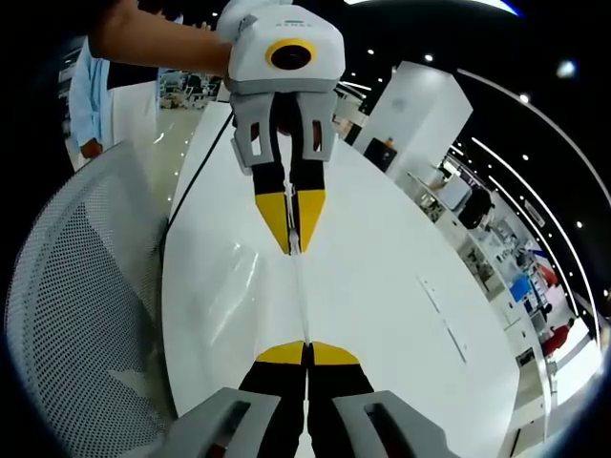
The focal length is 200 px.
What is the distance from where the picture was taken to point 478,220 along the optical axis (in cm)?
201.5

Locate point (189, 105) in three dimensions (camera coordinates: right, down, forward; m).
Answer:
(-2.601, -3.070, 3.145)

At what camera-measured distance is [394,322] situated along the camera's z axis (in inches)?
13.78

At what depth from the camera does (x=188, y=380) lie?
6.18 inches

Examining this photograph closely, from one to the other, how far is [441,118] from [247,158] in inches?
123.96

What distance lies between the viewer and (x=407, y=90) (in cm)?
209.5

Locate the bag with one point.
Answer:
(300, 285)

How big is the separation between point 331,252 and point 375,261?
0.12 meters

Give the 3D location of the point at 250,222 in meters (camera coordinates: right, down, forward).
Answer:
(-0.109, -0.040, 0.381)

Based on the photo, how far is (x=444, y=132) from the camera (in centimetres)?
211.0

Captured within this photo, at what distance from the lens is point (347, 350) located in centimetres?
27.2

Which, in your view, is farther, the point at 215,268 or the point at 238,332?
the point at 215,268

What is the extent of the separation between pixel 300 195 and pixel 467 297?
2.639 feet

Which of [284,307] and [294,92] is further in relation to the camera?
[284,307]

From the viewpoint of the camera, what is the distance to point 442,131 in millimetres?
2106

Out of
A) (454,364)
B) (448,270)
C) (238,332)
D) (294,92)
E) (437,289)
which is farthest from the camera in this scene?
(448,270)

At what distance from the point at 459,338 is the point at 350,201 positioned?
552mm

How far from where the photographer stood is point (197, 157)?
18.37 inches
